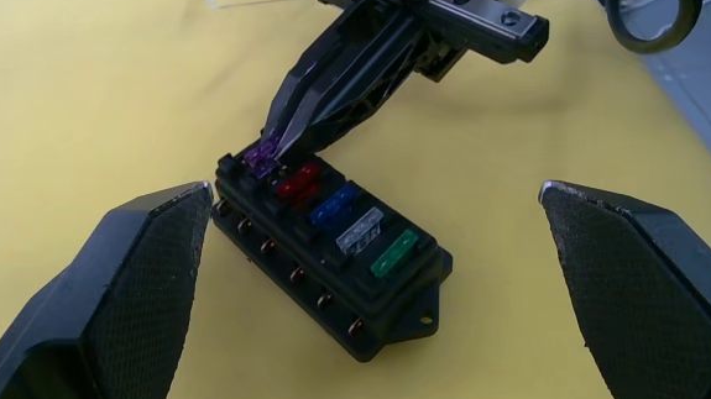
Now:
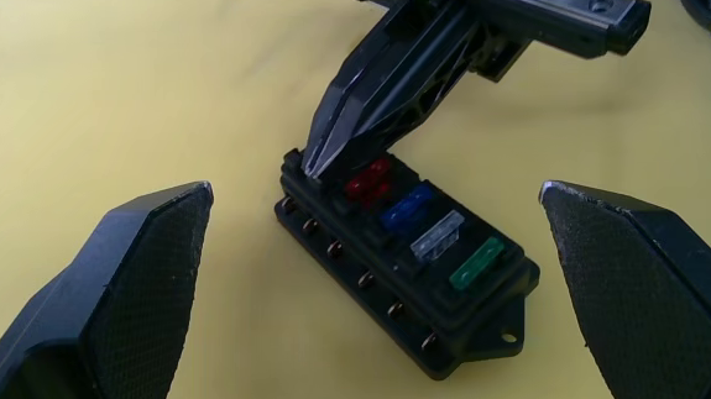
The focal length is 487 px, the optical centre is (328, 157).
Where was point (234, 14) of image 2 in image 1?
[196, 30]
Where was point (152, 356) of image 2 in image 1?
on the gripper
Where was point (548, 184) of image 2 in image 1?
on the gripper
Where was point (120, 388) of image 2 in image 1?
on the gripper
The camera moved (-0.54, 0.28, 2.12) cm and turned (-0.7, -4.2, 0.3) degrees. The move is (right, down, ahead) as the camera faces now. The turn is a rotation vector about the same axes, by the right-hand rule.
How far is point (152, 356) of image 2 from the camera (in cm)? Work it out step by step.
Match in image 1: it moves with the camera, so can't triangulate
Depth: about 7.2 cm
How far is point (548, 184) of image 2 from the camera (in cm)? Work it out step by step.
Match in image 1: it moves with the camera, so can't triangulate
Depth: about 10.3 cm
